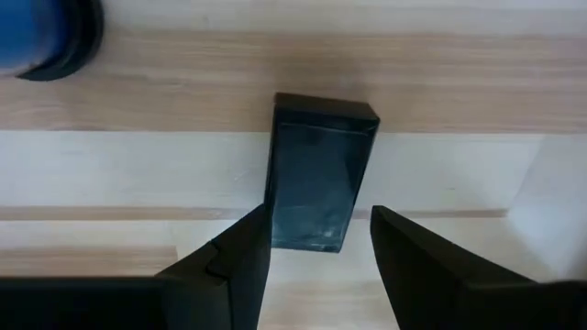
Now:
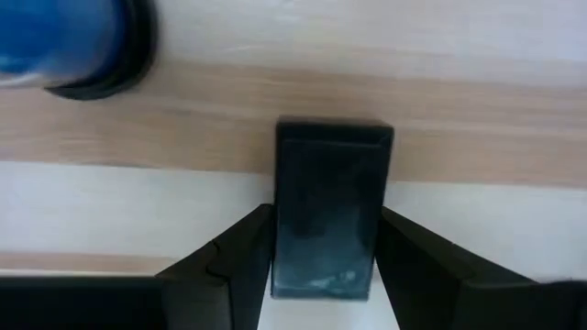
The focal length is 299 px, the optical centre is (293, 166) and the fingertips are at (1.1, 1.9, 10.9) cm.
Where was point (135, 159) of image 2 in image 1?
[110, 126]
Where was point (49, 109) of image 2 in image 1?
[19, 90]
